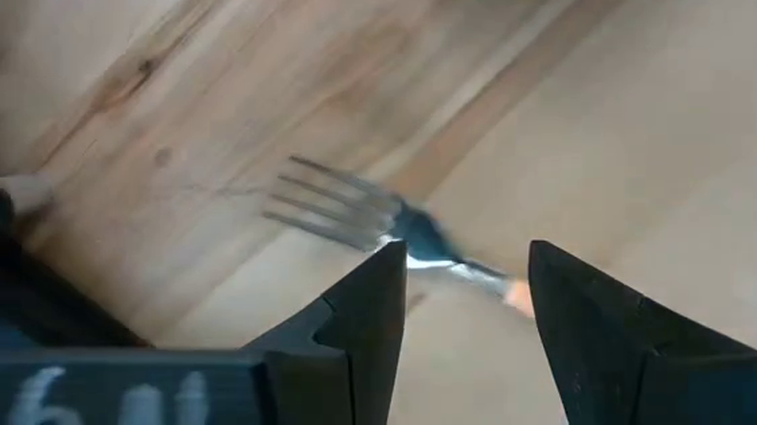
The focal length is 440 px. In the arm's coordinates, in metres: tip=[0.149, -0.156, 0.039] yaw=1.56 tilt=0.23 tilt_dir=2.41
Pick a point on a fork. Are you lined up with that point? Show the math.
Fork: pixel (371, 218)
Spot straight below the gripper: (439, 215)
Gap right in the picture ≈ -0.024 m
Gap up in the picture ≈ 0.000 m
Picture right, in the arm's axes = (cos(yaw), sin(yaw)) = (cos(1.56), sin(1.56)) = (0.011, 1.000)
Picture up, in the arm's axes = (-sin(yaw), cos(yaw)) = (-1.000, 0.011)
Move = gap right × picture right + gap up × picture up = -0.024 × (0.011, 1.000) + 0.000 × (-1.000, 0.011) = (0.000, -0.024) m
New position = tip + move = (0.149, -0.156) + (0.000, -0.024) = (0.149, -0.180) m
Distance to move = √(0.000² + (-0.024)²) = 0.024 m
Lined up (within 0.02 m)? 0.024 ≥ 0.02, so no
